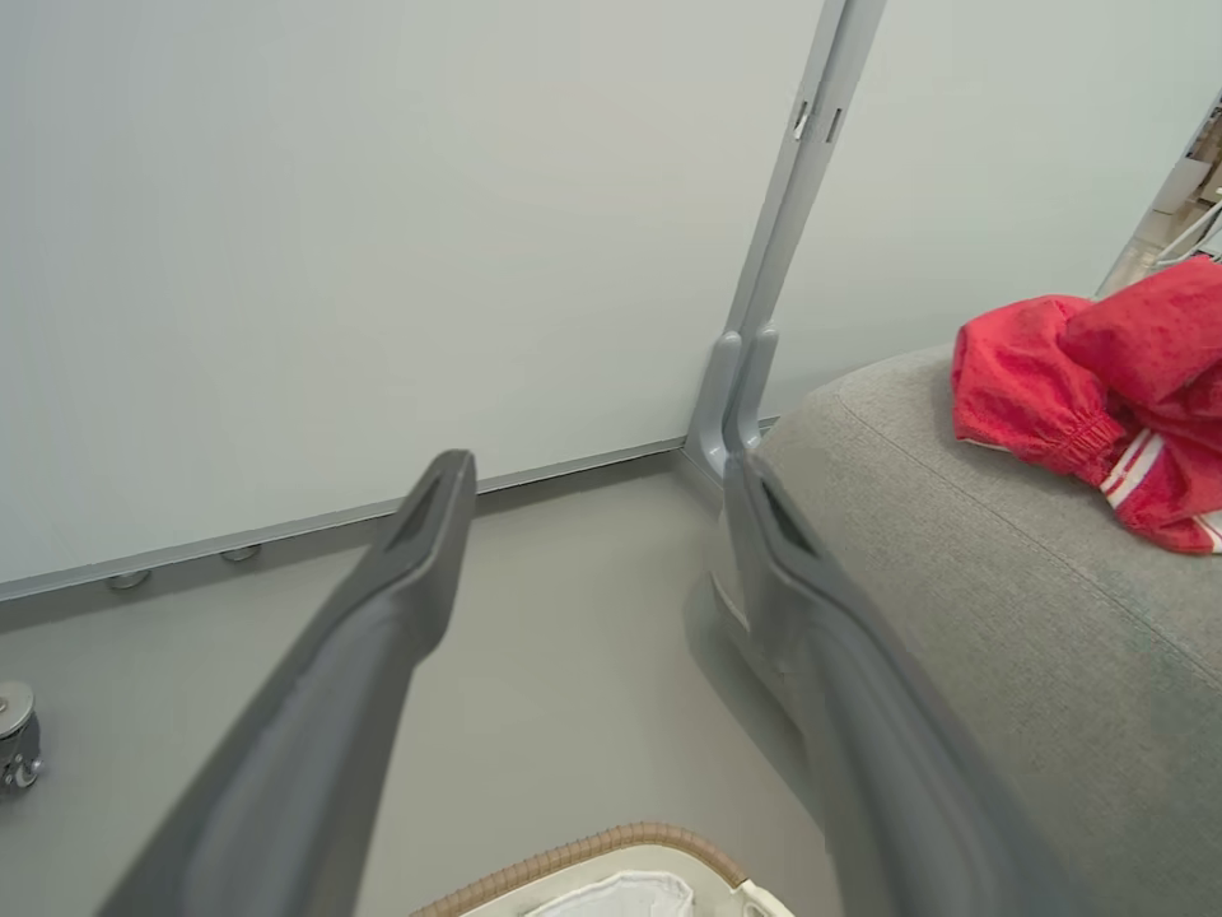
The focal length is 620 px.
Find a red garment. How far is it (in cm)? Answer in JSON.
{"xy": [1166, 390], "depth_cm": 34.9}
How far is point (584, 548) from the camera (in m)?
0.762
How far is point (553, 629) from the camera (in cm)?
65.9
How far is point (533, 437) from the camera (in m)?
0.720
